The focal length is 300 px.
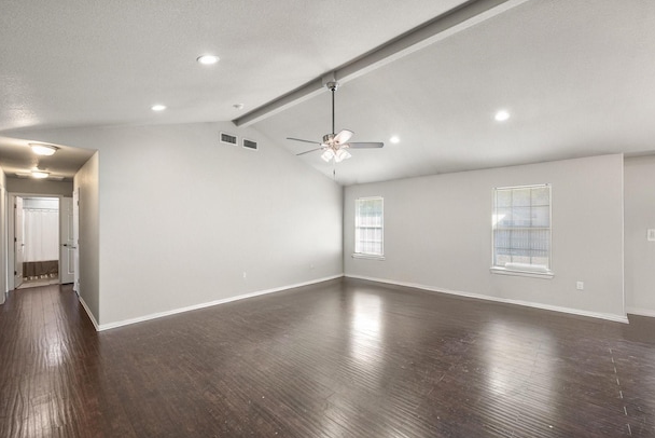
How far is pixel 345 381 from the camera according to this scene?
9.27 feet

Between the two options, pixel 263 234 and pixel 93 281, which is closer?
pixel 93 281

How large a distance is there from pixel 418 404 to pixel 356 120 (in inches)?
161

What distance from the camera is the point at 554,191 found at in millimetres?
5117

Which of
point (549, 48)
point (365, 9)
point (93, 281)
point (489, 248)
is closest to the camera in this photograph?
point (365, 9)

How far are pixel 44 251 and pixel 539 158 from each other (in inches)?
459

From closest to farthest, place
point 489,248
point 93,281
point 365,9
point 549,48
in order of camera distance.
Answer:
point 365,9 < point 549,48 < point 93,281 < point 489,248

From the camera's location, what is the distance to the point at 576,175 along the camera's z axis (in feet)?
16.1

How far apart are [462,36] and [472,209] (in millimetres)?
3833

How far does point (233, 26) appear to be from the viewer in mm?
2194

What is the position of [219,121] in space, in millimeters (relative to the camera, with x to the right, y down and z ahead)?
(-1967, -1775, 5503)

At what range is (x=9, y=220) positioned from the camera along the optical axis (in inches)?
250

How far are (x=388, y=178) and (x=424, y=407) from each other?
5.57 meters

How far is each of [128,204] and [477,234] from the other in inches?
243

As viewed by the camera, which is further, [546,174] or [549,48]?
[546,174]

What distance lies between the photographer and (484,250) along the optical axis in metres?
5.83

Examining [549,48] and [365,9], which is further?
[549,48]

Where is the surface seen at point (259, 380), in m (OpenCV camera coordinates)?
(-0.66, 1.55, 2.87)

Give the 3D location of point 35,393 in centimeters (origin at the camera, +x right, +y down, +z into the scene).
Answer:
(-258, 154, 267)

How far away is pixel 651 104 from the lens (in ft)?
11.5

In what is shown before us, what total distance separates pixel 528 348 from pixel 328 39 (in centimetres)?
406

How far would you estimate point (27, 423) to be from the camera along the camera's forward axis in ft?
7.44

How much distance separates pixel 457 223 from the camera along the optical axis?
20.4ft
